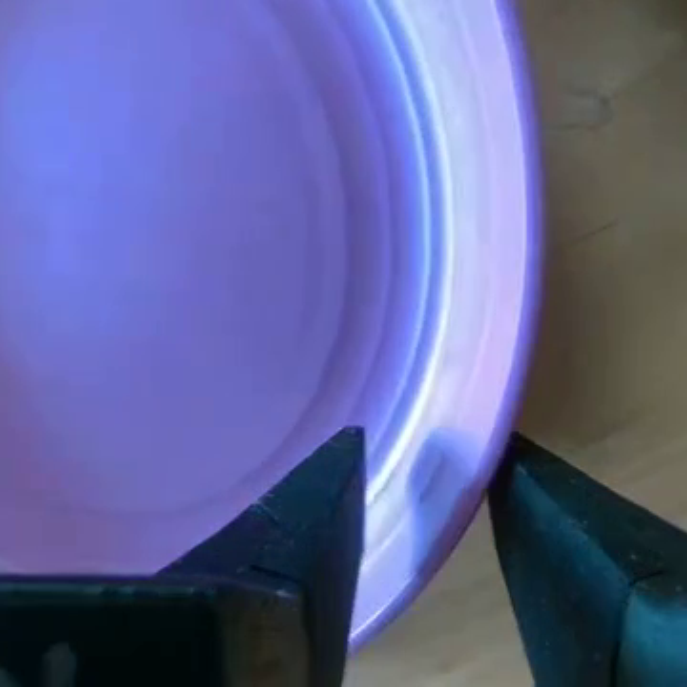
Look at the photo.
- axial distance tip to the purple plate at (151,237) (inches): 0.9
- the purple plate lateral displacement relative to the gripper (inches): 2.1 left
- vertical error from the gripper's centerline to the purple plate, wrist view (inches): 1.4 up
